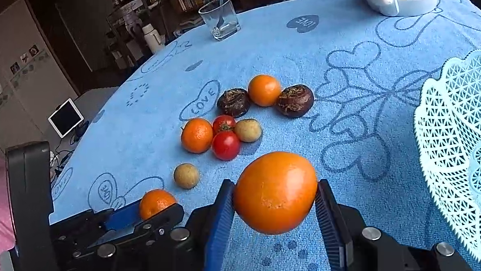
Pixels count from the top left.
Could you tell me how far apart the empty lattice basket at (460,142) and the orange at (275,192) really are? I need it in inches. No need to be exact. 7 in.
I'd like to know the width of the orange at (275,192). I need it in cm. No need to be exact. 3 cm.
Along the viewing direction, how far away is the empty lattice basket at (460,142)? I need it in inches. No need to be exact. 7 in.
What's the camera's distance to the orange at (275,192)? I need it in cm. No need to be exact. 10 cm.
